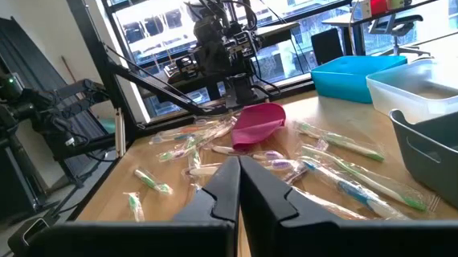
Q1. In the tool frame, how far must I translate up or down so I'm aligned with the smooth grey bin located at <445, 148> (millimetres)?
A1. 53 millimetres down

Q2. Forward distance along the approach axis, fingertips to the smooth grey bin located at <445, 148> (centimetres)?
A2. 12.2 centimetres

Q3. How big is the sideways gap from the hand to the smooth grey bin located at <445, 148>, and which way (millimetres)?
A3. 201 millimetres right

